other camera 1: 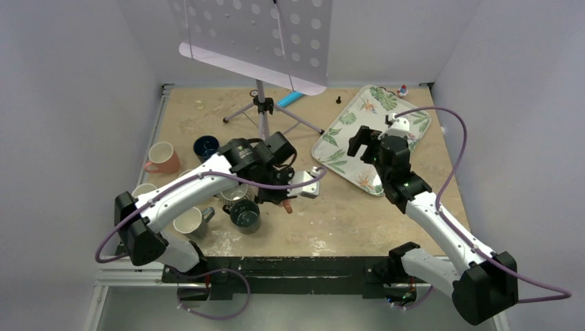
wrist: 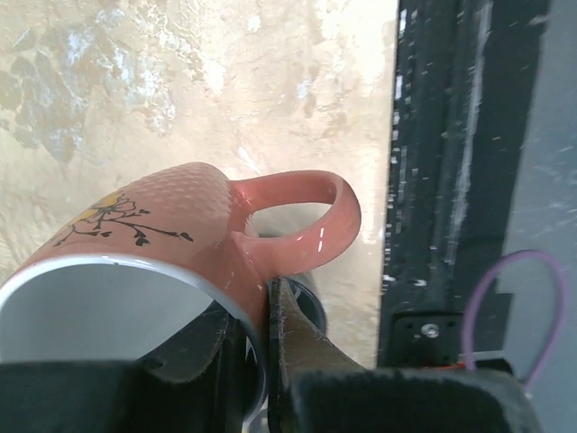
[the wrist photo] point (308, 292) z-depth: 0.262 meters
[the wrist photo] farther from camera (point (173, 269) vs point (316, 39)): point (316, 39)
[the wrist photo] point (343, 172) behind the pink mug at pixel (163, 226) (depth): 0.219 meters
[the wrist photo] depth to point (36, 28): 0.273 meters
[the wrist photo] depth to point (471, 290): 0.367 meters
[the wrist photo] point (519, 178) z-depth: 0.332 meters
